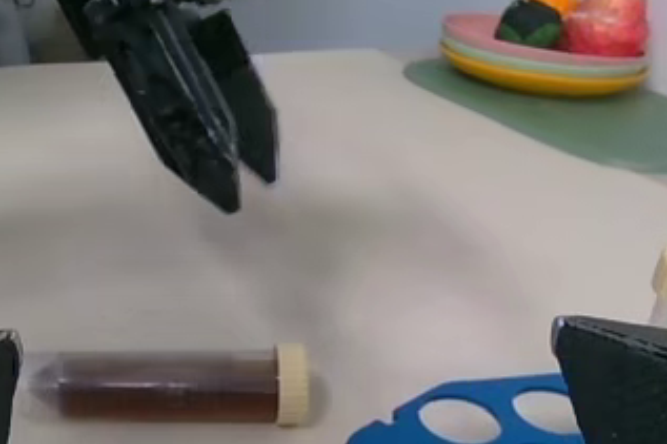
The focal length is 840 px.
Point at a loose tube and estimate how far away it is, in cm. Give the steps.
Pixel: (167, 386)
Edge pixels: (169, 352), (169, 421)
Size in the image = 421 − 352 = 69 px
True size ≈ 2.7 cm
Distance = focal length × true size ÷ size in the image = 840 × 2.7 ÷ 69 = 32.9 cm
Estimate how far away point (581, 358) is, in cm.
9.8
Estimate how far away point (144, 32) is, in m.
0.279
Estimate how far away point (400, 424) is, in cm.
27.8
